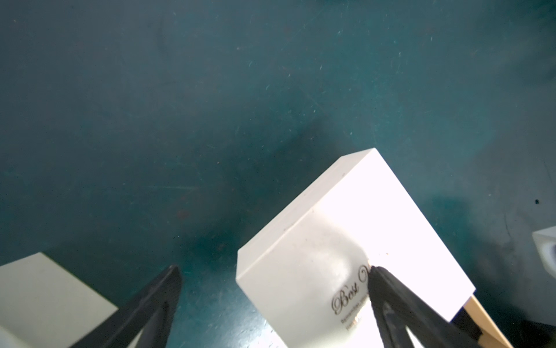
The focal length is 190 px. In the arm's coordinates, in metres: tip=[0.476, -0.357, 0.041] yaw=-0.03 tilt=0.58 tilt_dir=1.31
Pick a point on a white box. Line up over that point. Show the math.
White box: pixel (354, 222)
Spot straight below the gripper: (276, 280)
Gap right in the picture ≈ 0.035 m
Gap up in the picture ≈ 0.027 m
Picture right, in the arm's axes = (cos(yaw), sin(yaw)) = (cos(-0.03), sin(-0.03)) = (1.000, -0.030)
Picture up, in the arm's axes = (-sin(yaw), cos(yaw)) = (0.030, 1.000)
Move = gap right × picture right + gap up × picture up = 0.035 × (1.000, -0.030) + 0.027 × (0.030, 1.000) = (0.036, 0.026) m
Target = tip + move = (0.476, -0.357) + (0.036, 0.026) = (0.512, -0.331) m
Length of the move = √(0.036² + 0.026²) = 0.044 m
Already lined up (within 0.02 m)? 0.044 ≥ 0.02, so no
